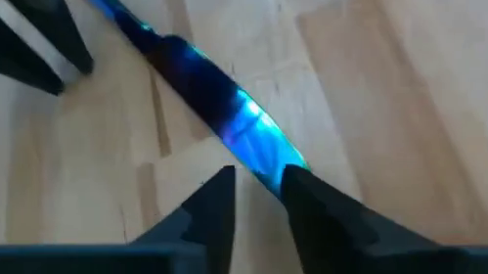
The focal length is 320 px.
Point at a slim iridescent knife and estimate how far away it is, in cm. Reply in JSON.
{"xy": [248, 131], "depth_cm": 11.9}
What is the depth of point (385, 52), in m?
0.106
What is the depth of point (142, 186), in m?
0.135
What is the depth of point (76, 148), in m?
0.158
